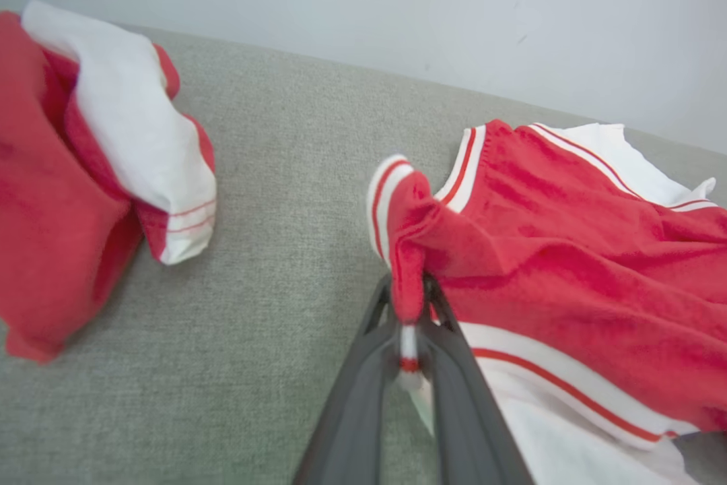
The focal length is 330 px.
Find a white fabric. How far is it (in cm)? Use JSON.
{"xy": [147, 139], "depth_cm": 9.6}
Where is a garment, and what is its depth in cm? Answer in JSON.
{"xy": [629, 345], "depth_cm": 14.2}
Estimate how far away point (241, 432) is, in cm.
10.3
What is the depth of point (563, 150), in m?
0.23
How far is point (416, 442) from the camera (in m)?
0.12
